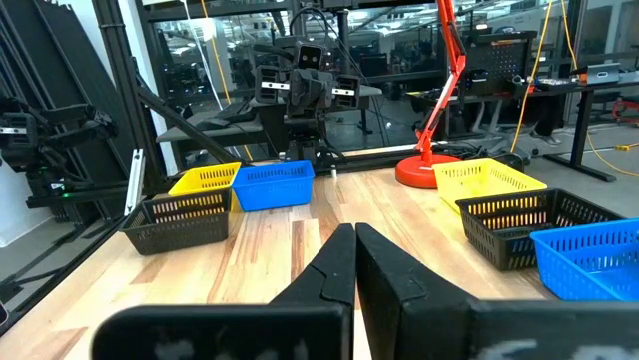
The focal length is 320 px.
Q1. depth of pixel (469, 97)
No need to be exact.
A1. Its depth is about 2.3 m.

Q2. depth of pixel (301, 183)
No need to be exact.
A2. Its depth is about 0.6 m.

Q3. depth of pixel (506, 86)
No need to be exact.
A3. Its depth is about 2.3 m.

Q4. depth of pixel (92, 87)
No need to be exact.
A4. Its depth is about 2.3 m.

